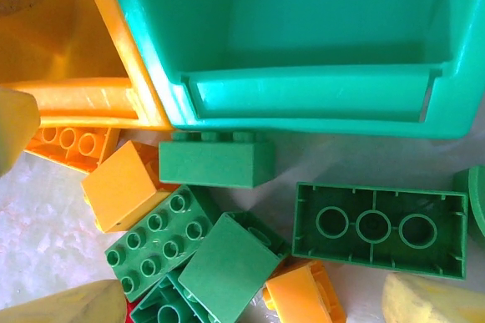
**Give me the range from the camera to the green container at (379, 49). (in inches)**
about 6.0 in

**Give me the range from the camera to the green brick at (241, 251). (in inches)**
about 5.4 in

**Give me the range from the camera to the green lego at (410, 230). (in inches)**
about 5.1 in

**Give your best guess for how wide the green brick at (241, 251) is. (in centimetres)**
about 3.1 cm

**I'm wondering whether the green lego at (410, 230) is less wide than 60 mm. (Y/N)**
Y

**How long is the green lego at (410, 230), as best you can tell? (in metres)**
about 0.063 m

